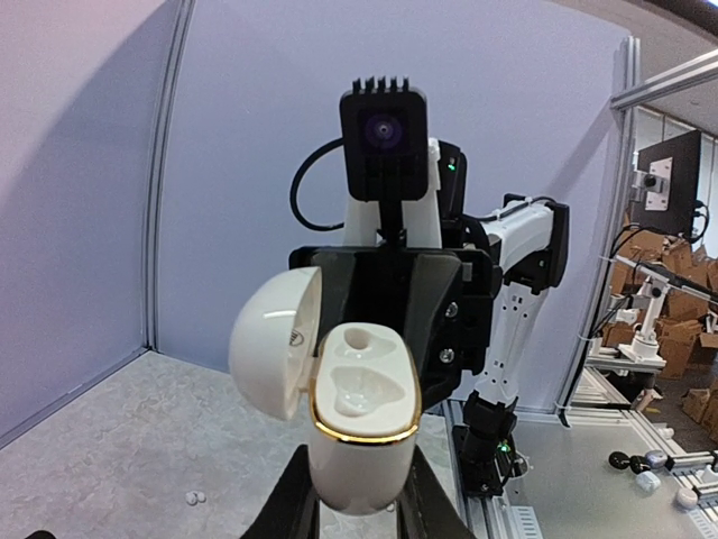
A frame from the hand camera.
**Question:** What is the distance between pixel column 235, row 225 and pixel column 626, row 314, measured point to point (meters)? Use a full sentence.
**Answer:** The actual distance between pixel column 235, row 225 and pixel column 626, row 314 is close to 1.271 meters.

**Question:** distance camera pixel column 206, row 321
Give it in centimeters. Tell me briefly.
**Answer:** The depth of pixel column 206, row 321 is 85.6 centimeters.

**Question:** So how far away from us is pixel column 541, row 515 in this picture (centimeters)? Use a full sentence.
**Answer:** Pixel column 541, row 515 lies at roughly 46.1 centimeters from the camera.

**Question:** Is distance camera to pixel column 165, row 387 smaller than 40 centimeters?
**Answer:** No

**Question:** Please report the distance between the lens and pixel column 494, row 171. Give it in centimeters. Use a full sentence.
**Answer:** The distance from the camera to pixel column 494, row 171 is 71.9 centimeters.

